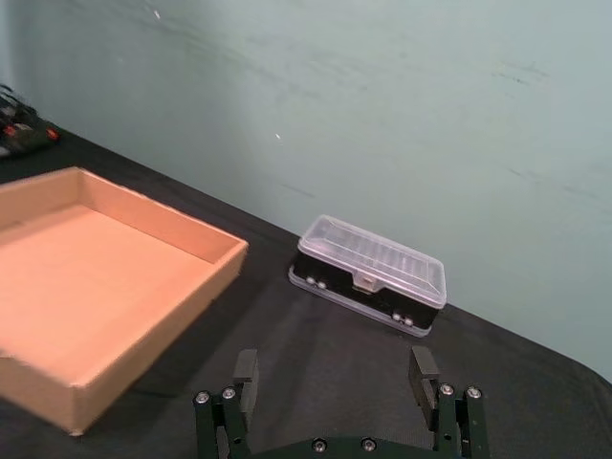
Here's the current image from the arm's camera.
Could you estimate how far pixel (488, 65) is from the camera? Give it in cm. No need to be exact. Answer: Close to 58 cm.
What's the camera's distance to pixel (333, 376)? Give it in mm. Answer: Roughly 305 mm from the viewpoint.
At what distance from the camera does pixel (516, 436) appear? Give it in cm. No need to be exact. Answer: 31 cm.
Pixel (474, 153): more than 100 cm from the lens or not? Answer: no
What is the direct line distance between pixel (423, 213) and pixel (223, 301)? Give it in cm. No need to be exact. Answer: Close to 47 cm.
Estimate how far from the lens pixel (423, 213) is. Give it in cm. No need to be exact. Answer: The camera is 70 cm from pixel (423, 213).
